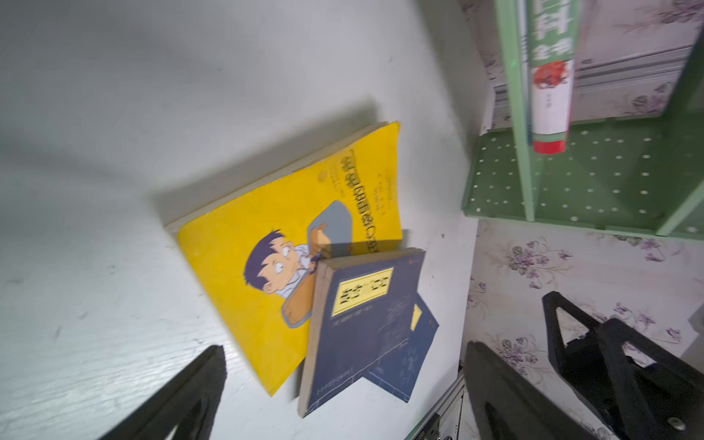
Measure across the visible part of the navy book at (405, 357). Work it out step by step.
True size: about 13.5 cm
Edge pixels: (385, 390), (432, 315)
Apparent size = sqrt((432 - 385)^2 + (390 - 315)^2) = 89 px
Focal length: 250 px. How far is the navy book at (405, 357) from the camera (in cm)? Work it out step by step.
Depth = focal length * true size / apparent size = 250 * 13.5 / 89 = 37.9 cm
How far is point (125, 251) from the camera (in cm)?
12.8
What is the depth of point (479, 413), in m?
0.089
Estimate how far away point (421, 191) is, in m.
0.378
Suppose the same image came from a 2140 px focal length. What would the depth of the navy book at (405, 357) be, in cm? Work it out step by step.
Depth = focal length * true size / apparent size = 2140 * 13.5 / 89 = 324.6 cm
